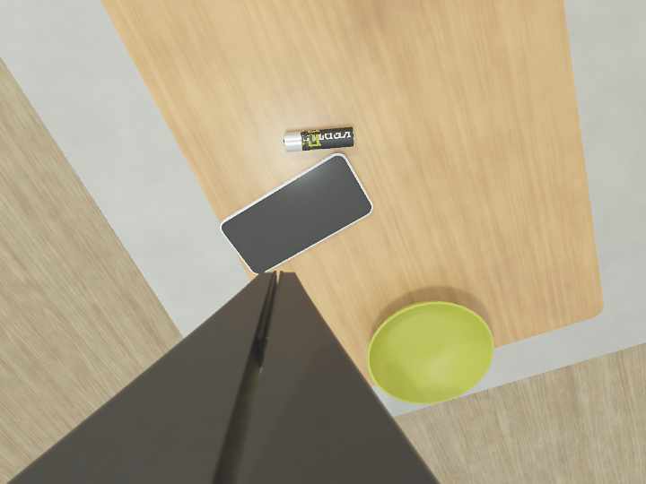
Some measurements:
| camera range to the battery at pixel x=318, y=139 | 35.9cm |
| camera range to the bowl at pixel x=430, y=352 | 47.3cm |
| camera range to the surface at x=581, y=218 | 41.1cm |
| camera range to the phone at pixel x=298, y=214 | 39.8cm |
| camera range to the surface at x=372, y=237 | 41.8cm |
